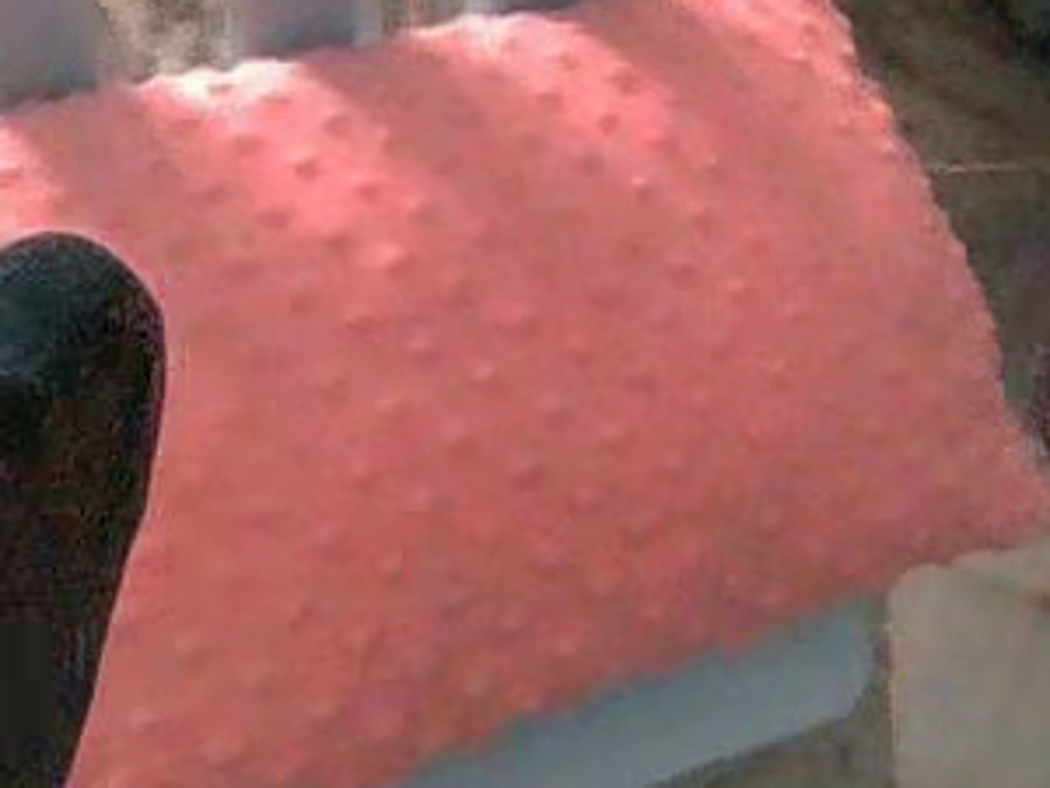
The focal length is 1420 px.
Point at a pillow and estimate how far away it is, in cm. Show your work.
Position in the image: (582, 369)
Endpoints: (179, 77), (457, 747)
Span in the image = sqrt((457 - 179)^2 + (747 - 77)^2) = 725 px
True span: about 21.2 cm
Depth = focal length * true span / span in the image = 1420 * 21.2 / 725 = 41.5 cm
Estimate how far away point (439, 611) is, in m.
0.375
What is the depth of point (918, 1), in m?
0.969
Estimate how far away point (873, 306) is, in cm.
43.7
